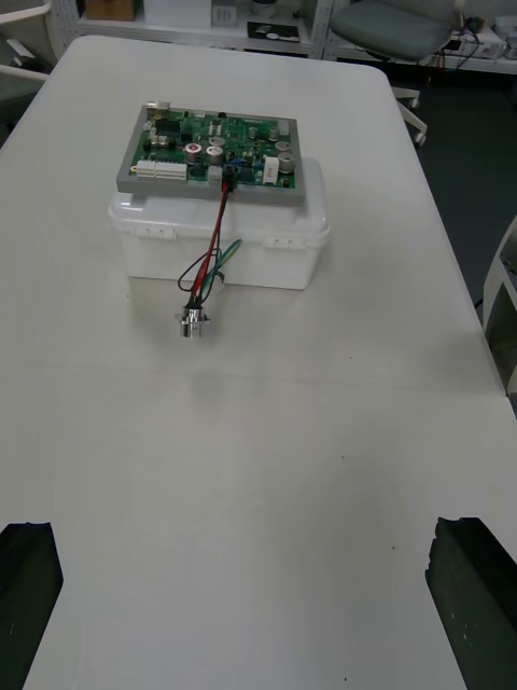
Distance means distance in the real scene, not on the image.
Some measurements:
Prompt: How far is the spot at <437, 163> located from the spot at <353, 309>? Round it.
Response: 196 centimetres

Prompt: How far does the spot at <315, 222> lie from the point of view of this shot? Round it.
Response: 48 centimetres

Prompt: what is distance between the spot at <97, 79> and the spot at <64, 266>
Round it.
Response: 55 centimetres

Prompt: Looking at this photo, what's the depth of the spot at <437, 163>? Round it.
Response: 212 centimetres

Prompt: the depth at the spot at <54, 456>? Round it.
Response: 40 centimetres

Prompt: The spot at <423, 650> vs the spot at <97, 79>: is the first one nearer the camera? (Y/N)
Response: Y

